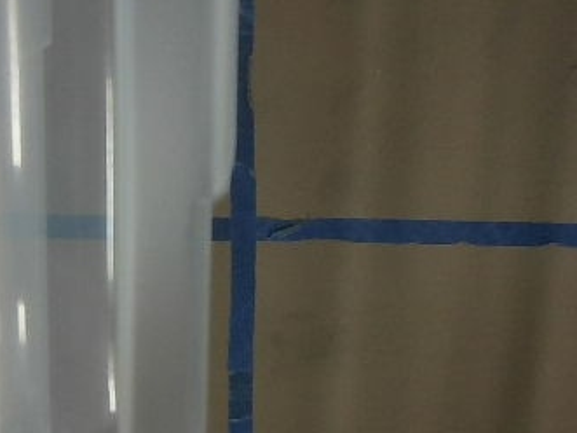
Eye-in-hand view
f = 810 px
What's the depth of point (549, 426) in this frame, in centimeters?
Roughly 34.0cm.

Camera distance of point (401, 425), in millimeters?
Maybe 342mm.

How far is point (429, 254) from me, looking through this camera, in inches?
Close to 12.5in.

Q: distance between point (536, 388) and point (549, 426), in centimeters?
approx 1.9cm

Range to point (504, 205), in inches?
It's about 12.3in away.

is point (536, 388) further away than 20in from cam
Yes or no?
no

